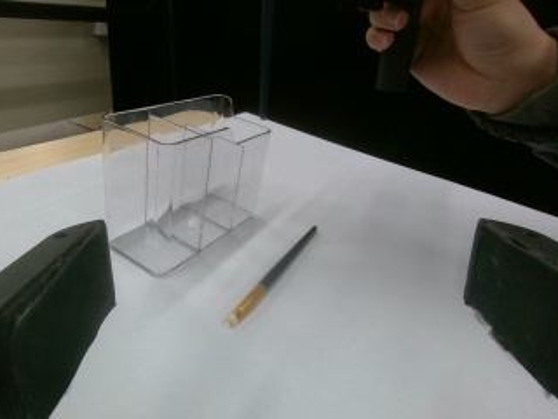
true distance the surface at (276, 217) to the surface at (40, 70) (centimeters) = 152.3
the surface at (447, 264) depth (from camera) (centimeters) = 35.0
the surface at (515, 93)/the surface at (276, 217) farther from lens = surface at (276, 217)
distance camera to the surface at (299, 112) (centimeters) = 116.5
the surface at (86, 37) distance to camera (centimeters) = 156.2
